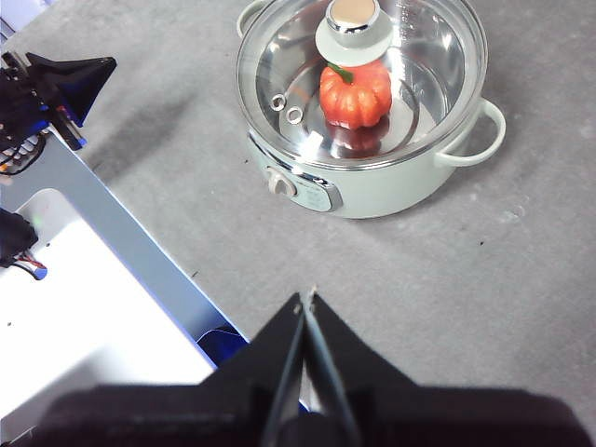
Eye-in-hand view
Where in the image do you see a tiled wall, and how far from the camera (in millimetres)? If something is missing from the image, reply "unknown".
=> unknown
The spot at (581, 401) is how far from the camera? Answer in millimetres. Number only.
=> 394
is there an orange pumpkin here
(Y/N)
=> Y
Along the viewing direction, how far away is the pot at pixel (391, 186)? Answer in millimetres. Number only. If something is missing from the image, reply "unknown".
=> 400
I need to know which of the spot at (456, 106) and the spot at (57, 358) is farther from the camera.
=> spot at (57, 358)
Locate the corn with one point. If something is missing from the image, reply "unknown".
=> unknown
